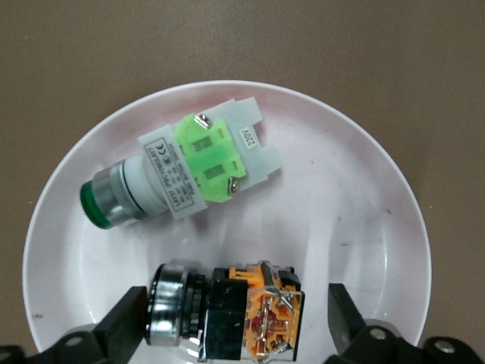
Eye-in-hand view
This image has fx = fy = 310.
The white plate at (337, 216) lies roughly 6.6 cm from the fingertips.
